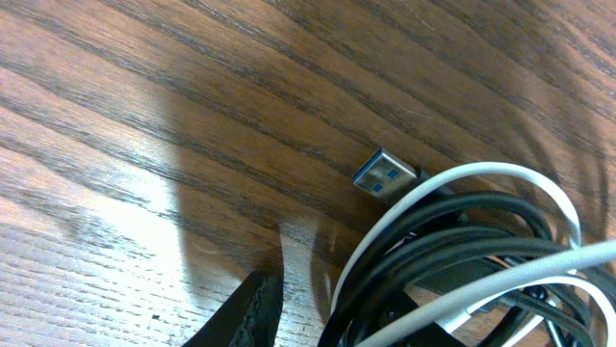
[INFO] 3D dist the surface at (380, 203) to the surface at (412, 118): 3cm.
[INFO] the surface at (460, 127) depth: 9cm.
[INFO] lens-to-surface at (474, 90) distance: 9cm.
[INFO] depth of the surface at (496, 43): 8cm.
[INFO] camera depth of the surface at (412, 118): 9cm.
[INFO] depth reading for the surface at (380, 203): 9cm.
